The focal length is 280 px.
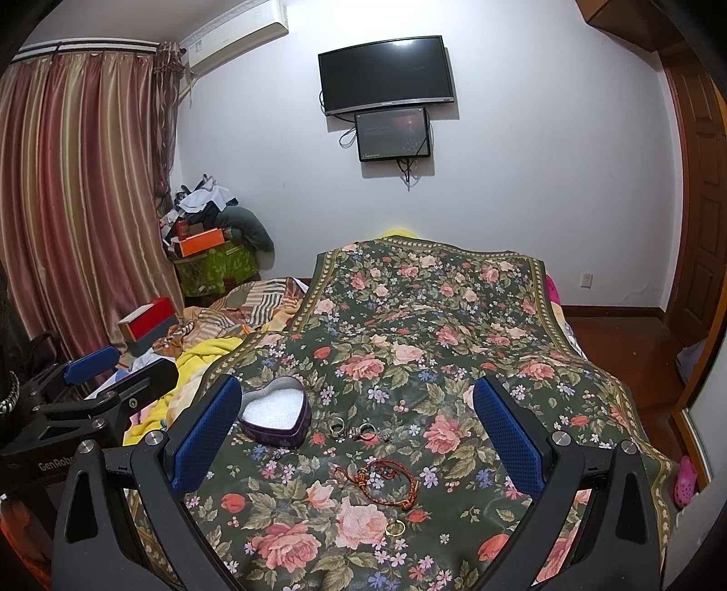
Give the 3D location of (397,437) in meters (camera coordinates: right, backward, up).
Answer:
(0.053, -0.312, -0.166)

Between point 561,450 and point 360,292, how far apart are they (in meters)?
0.737

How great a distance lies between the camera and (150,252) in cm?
150.1

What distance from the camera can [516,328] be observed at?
25.37 inches

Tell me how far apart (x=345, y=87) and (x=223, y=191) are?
39.06 inches

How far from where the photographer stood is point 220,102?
150.7cm

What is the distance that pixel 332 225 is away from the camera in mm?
1714

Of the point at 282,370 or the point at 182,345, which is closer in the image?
the point at 282,370

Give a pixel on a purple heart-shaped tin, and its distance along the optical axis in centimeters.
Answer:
[276, 418], 31.9 centimeters

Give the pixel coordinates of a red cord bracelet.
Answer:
(382,482)

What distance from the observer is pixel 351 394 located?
365 millimetres

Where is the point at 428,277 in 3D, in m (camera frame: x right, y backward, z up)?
(0.222, -0.817, 0.068)

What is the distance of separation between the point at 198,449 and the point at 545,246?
179.0cm

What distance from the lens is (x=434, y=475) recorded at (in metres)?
0.250

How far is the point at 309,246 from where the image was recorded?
5.970 feet

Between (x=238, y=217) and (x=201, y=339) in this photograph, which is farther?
(x=238, y=217)

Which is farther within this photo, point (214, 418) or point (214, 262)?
point (214, 262)

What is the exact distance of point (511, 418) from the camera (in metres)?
0.080

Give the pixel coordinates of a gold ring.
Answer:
(395, 528)

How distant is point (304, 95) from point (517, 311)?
165.3 cm
